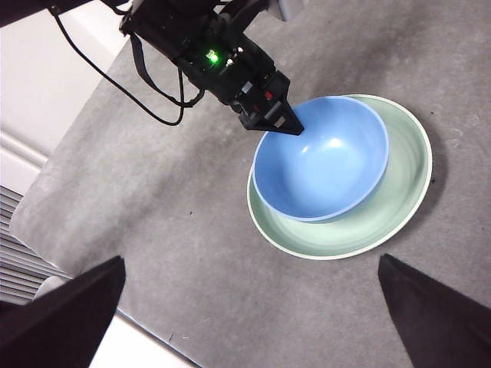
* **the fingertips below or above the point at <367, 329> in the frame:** above
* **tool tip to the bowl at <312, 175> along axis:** 265mm
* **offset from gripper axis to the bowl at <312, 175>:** 69mm to the right, then 63mm down
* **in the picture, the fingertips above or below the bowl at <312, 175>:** below
